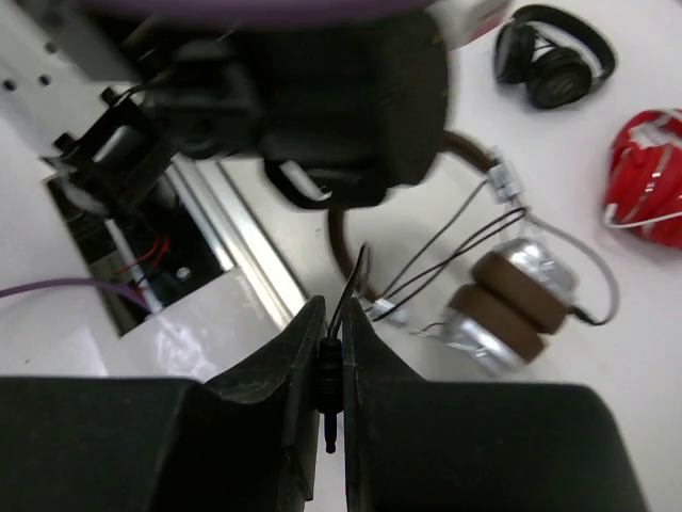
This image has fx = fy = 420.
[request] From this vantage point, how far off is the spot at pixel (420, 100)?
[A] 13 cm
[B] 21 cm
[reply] A
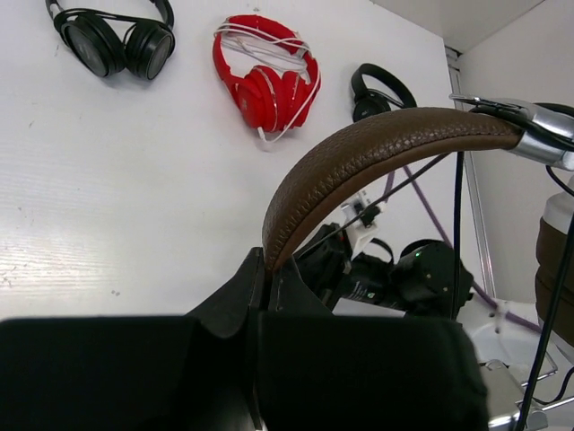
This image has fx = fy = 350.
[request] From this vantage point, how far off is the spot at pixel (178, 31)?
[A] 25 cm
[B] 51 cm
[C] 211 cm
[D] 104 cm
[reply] B
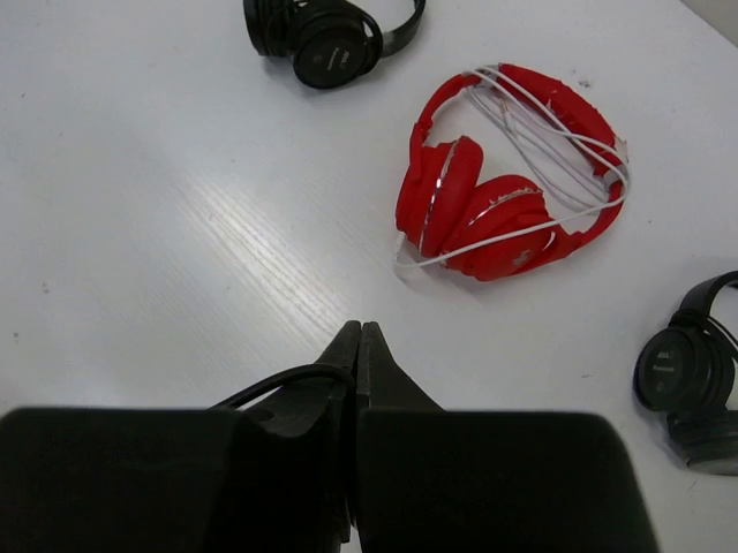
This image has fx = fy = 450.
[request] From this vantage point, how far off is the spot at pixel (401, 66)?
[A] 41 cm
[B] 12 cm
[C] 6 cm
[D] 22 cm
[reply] A
